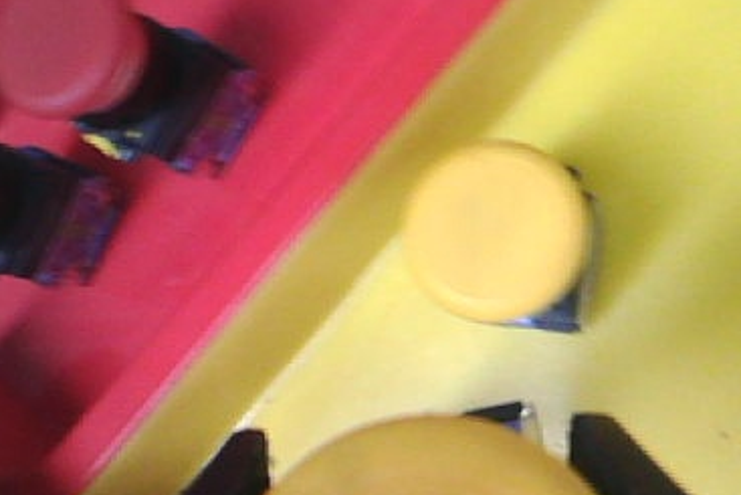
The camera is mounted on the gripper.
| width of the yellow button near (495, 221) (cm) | 4 |
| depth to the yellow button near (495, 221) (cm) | 20 |
